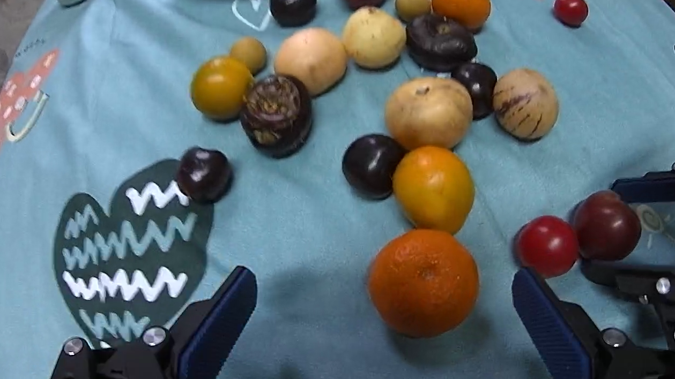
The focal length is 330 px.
Input: In a left-right mirrored copy of the photo, which side of the dark red fruit at <569, 8> is the orange at <423, 279> on, left or right?
Output: Right.
Input: If a detector's box slid from the dark red fruit at <569, 8> onto the orange at <423, 279> by mistake, did it slide right or left?
Output: Left.
Input: A shout from the camera bounces off each object. Which of the orange at <423, 279> or the dark red fruit at <569, 8> sends its echo back slower?
Output: The dark red fruit.
Input: Leaving out the nearer of the dark red fruit at <569, 8> and the orange at <423, 279> to the camera, is the dark red fruit at <569, 8> the one left?
Output: Yes.
